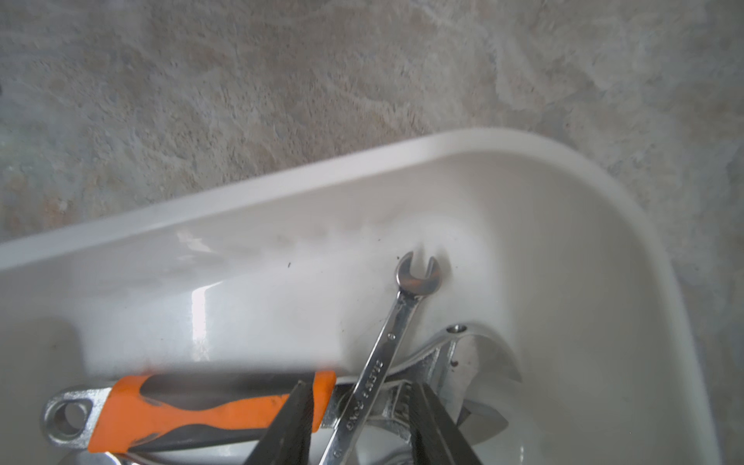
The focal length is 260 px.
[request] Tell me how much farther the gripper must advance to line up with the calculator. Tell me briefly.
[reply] I don't see the calculator anywhere in the frame.
